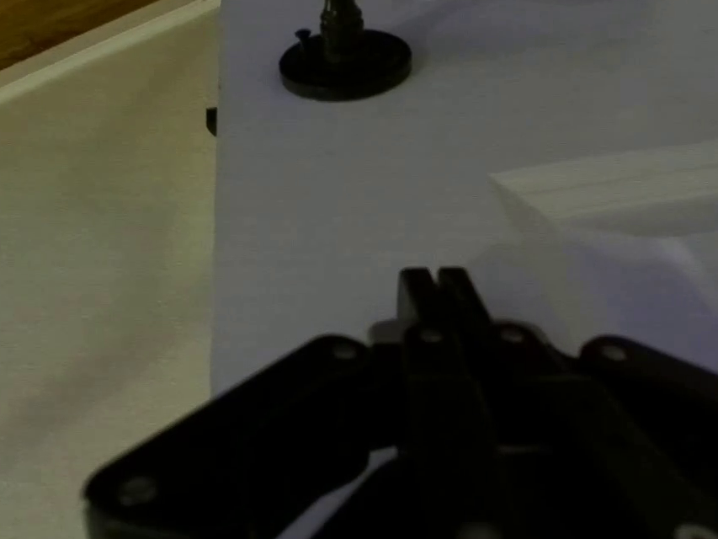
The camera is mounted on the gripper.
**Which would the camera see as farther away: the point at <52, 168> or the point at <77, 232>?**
The point at <52, 168>

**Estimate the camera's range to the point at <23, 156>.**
Approximately 0.869 m

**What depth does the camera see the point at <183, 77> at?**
Approximately 0.874 m

